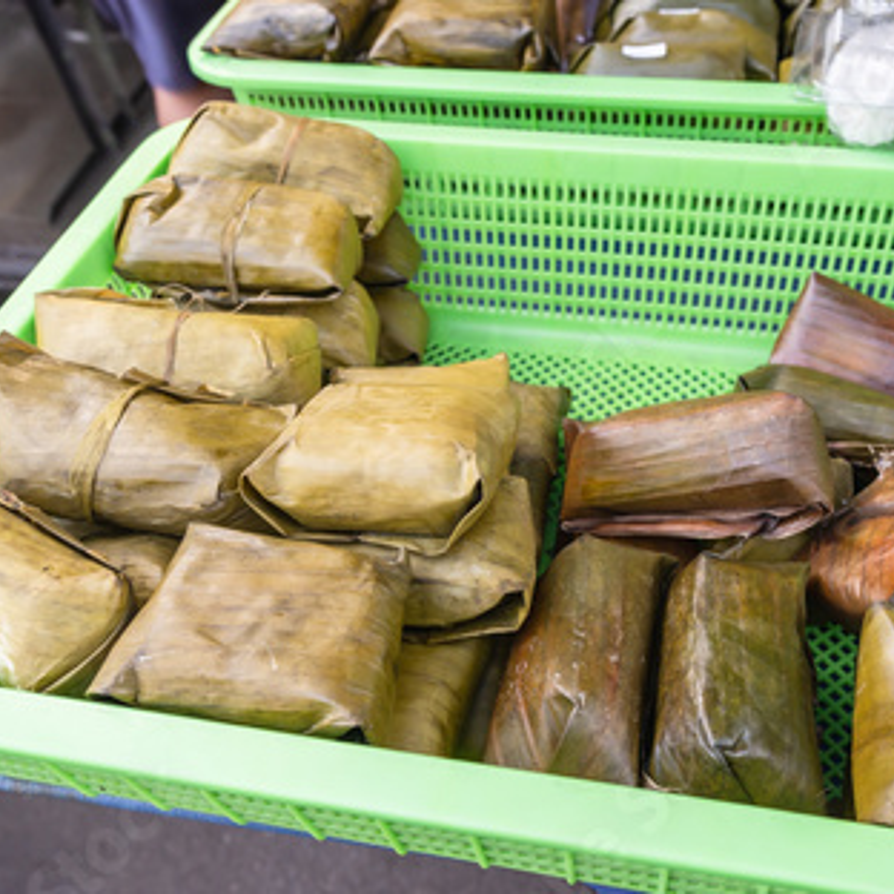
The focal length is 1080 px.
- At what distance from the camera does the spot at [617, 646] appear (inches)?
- 18.0 inches.
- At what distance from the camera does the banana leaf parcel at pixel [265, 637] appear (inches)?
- 15.9 inches.
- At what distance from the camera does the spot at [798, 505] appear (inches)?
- 19.1 inches.
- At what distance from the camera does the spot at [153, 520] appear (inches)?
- 18.2 inches.
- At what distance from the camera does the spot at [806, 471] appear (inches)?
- 18.8 inches.
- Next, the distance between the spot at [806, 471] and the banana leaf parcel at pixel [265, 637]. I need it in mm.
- 242 millimetres.
